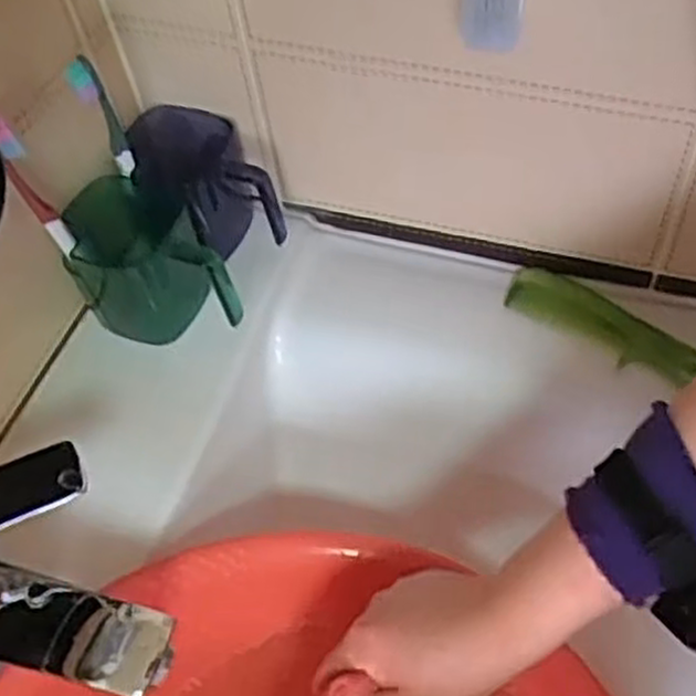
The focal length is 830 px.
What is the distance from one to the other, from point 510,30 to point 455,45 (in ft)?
0.211

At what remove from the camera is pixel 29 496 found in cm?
39.5

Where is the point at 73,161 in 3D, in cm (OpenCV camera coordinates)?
(-17.7, -12.5, 56.4)

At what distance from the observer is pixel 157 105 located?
1.967ft

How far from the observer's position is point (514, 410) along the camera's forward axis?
0.617 metres

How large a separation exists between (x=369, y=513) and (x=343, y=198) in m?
0.249

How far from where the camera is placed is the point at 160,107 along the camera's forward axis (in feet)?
1.959

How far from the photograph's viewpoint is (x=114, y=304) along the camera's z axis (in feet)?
2.016

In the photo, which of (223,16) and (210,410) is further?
(210,410)

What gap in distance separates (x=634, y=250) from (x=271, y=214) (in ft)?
0.885

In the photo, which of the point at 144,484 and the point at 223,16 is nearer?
the point at 223,16

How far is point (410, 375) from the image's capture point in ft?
2.101

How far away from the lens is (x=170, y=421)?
60.9 cm

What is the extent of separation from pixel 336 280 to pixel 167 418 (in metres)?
0.162

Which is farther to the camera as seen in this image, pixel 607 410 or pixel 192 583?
pixel 607 410

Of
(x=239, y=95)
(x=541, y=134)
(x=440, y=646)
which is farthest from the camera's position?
(x=239, y=95)

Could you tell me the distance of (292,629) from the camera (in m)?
0.568

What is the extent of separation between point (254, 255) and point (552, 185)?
0.753 ft

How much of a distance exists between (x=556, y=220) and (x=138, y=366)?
0.318 m

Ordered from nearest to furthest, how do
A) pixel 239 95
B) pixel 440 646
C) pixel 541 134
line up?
pixel 440 646
pixel 541 134
pixel 239 95

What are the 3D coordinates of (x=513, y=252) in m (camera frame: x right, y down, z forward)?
(0.131, -0.076, 0.636)

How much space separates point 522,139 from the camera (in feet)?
1.751

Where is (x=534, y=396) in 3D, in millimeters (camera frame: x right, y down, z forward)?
(141, 35, 612)
